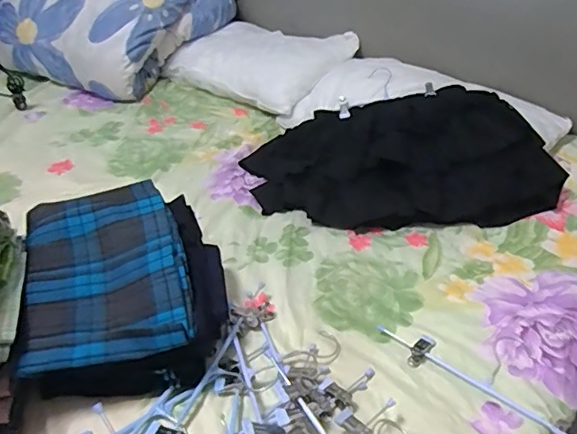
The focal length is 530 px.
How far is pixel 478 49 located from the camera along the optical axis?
3.559 ft

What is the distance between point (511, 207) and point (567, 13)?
408 mm

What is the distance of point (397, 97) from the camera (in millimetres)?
1067

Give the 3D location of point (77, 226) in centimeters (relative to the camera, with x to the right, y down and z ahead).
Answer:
(-28.3, 1.2, 73.1)

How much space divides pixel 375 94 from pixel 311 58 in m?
0.214

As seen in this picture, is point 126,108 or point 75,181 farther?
point 126,108

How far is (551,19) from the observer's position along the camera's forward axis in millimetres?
992

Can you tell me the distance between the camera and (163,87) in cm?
134.4

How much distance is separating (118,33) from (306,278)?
753mm

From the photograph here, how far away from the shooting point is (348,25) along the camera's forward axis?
123.0 cm

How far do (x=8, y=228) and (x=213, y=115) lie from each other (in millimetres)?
607

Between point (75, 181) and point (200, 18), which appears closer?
point (75, 181)

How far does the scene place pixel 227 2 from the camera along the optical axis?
1334 millimetres

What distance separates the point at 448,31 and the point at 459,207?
1.417 ft

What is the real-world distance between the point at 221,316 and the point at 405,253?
13.01 inches

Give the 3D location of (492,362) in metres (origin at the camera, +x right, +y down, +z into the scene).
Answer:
(0.265, 0.188, 0.702)

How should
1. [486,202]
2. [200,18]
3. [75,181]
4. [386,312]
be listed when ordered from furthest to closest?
[200,18] → [75,181] → [486,202] → [386,312]

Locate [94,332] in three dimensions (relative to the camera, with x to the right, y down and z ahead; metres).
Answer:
(-0.225, 0.132, 0.643)

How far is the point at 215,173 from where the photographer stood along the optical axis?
1045 millimetres

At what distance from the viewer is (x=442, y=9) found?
1089mm

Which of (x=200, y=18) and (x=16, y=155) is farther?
(x=200, y=18)

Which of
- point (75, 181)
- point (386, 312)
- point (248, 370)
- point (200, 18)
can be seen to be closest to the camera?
point (248, 370)

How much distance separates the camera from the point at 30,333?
625 mm
